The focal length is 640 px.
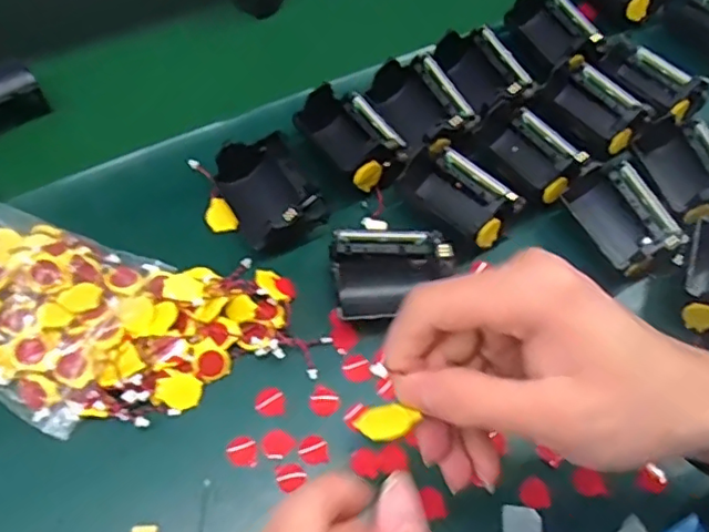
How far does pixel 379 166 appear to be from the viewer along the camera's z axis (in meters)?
0.414

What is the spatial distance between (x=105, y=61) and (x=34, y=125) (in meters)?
0.071

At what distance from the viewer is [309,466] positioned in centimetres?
34.8

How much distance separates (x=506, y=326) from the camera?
0.233 meters

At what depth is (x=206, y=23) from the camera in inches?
19.70

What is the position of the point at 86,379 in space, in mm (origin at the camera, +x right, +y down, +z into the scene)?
(-144, 61, 343)

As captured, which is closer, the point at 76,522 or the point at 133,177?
the point at 76,522

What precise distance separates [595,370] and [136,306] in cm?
25.6

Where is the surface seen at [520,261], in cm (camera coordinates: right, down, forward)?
(6.0, -0.2, 23.2)

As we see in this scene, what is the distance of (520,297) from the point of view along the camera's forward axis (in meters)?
0.229

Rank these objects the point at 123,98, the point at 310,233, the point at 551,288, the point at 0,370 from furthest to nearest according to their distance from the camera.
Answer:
the point at 123,98, the point at 310,233, the point at 0,370, the point at 551,288

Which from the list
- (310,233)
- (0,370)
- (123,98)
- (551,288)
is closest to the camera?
(551,288)

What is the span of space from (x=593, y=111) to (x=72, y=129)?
1.264 ft

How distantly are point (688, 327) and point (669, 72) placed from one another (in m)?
0.206

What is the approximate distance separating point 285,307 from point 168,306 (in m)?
0.068

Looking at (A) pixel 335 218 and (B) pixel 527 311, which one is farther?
(A) pixel 335 218

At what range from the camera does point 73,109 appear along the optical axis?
47.3 centimetres

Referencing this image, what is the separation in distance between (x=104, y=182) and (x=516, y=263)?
0.297 meters

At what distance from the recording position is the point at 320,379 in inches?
14.60

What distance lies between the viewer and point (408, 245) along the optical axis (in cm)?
39.4

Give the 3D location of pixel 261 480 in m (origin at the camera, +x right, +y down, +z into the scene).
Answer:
(-0.050, 0.116, 0.344)

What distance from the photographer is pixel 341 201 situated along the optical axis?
428 mm
